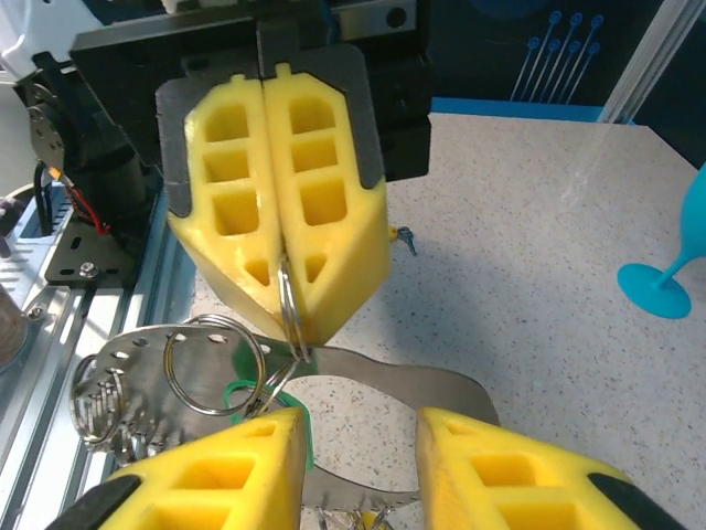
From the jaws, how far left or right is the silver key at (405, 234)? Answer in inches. Right 2.0 in.
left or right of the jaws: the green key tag Left.
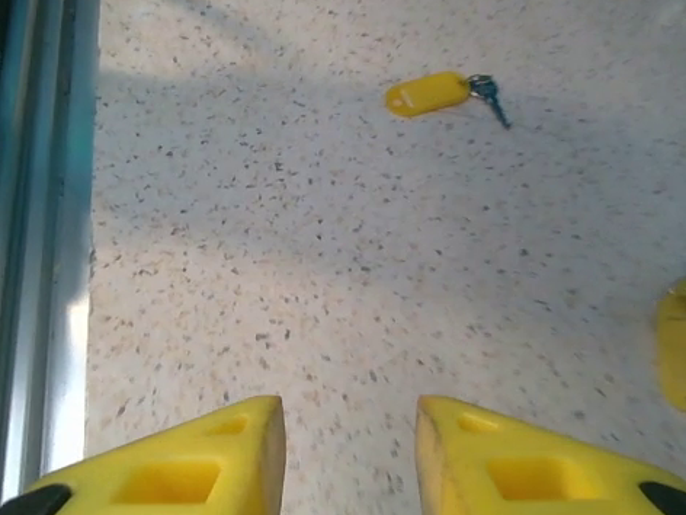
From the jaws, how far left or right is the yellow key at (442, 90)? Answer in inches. Right 2.0 in.
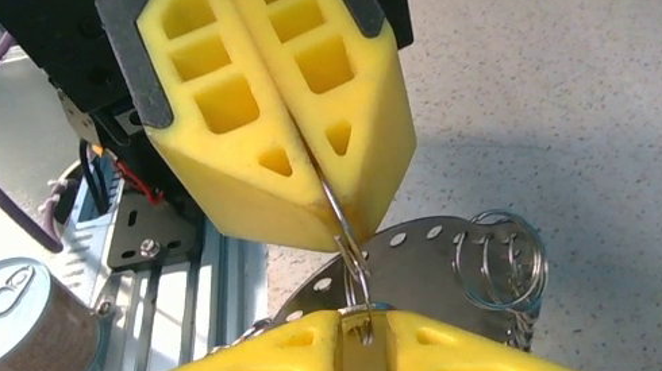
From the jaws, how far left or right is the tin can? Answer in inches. Left 7.6 in.
